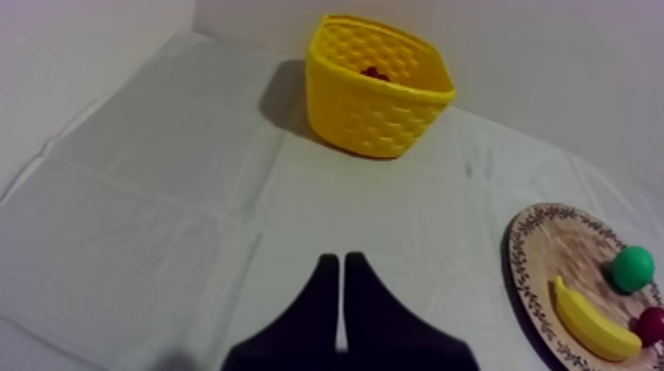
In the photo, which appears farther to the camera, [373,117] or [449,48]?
[449,48]

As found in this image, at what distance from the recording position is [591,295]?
39.9 centimetres

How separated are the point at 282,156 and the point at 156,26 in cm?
34.3

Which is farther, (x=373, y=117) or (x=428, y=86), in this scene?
(x=428, y=86)

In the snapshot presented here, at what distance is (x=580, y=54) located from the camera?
57.2 centimetres

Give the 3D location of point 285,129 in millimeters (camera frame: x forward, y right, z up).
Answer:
(498, -61, 78)

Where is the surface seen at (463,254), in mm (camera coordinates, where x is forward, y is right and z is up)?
(407, 148, -74)

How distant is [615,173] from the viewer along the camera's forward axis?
69.7cm

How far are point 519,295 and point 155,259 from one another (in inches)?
14.44

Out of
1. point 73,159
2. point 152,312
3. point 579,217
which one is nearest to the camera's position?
point 152,312

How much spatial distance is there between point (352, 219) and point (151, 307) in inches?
8.73

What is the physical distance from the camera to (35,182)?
12.78 inches

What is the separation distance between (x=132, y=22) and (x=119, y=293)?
1.367 ft

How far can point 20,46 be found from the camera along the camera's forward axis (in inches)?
11.30

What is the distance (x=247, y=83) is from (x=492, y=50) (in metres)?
0.427

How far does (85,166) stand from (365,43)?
45.7 centimetres

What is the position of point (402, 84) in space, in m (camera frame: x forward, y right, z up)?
(0.610, 0.117, 0.173)

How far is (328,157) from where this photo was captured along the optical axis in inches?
18.77

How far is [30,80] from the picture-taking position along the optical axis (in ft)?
1.050

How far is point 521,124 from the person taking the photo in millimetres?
681

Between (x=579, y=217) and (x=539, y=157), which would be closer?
(x=579, y=217)

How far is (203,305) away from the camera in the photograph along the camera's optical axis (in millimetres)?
290

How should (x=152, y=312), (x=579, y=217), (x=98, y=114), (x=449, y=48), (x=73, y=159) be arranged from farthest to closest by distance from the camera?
1. (x=449, y=48)
2. (x=579, y=217)
3. (x=98, y=114)
4. (x=73, y=159)
5. (x=152, y=312)
